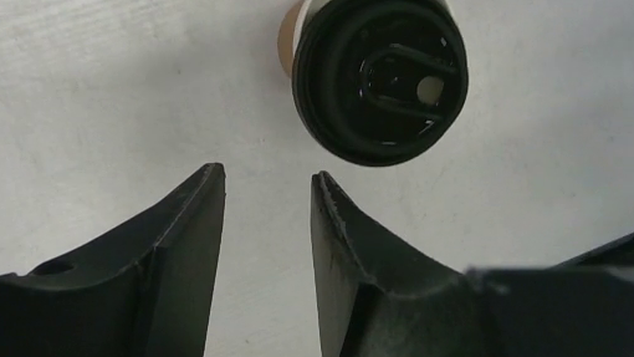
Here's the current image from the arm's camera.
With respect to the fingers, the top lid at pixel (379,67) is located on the right.
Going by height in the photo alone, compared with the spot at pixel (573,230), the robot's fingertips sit higher.
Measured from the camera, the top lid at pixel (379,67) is 224 millimetres away.
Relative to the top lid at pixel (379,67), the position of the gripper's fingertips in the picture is lower.
